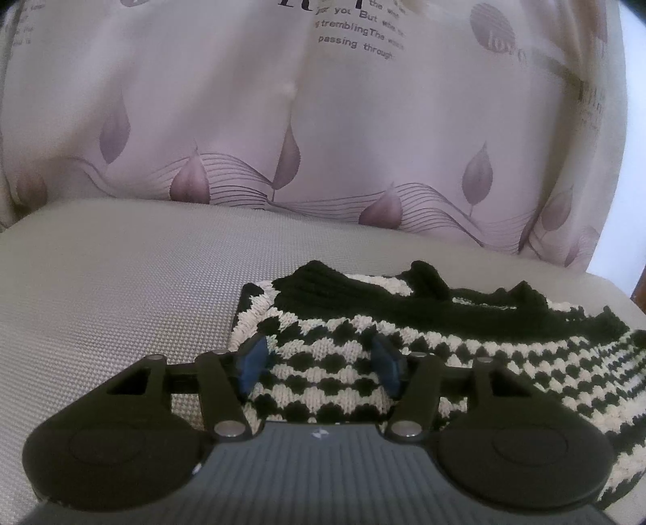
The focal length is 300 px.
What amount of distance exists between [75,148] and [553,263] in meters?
0.82

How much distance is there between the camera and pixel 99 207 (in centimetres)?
31.8

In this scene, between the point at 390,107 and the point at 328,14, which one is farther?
the point at 390,107

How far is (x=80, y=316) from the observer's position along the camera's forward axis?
0.511 ft

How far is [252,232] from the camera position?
1.033ft

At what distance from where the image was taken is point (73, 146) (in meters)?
0.30

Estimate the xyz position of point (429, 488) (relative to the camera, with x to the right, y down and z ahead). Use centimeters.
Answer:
(2.0, 4.1, 4.2)

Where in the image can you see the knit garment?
[404, 347]

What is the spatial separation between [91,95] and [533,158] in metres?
0.66

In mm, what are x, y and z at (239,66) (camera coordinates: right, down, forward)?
(-96, -240, 292)

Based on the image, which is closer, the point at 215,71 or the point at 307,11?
the point at 307,11

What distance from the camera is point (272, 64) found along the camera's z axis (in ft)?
0.95

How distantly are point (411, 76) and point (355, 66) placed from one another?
7.3 centimetres

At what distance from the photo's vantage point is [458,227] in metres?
0.42

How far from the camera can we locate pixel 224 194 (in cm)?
37.3

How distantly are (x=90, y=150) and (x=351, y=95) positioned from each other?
0.37 m

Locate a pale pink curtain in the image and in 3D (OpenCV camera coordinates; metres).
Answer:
(323, 133), at (0.005, -0.158, 0.332)

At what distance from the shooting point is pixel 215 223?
32.0 cm
